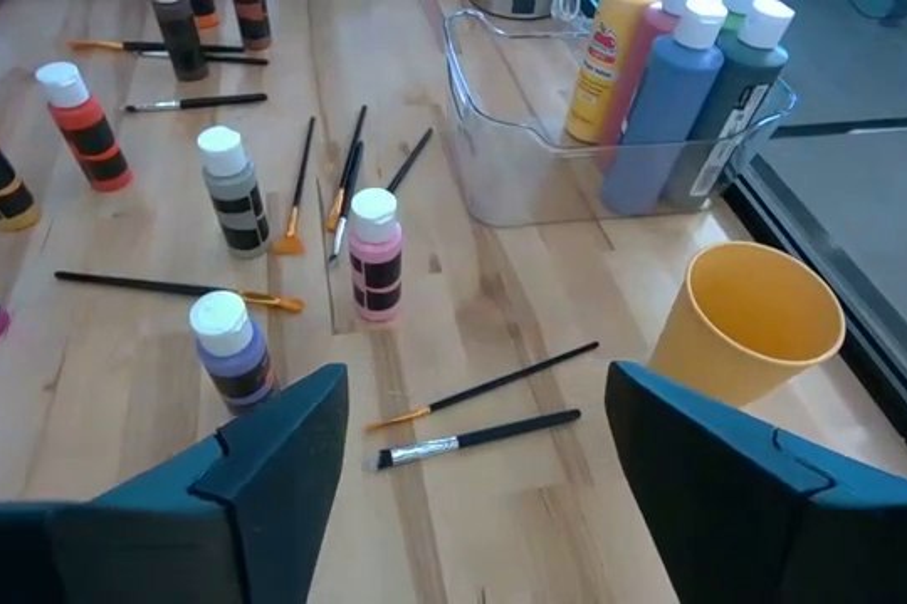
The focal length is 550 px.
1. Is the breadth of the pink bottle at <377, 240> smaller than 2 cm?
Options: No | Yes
No
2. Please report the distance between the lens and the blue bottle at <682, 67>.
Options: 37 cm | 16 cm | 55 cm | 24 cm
37 cm
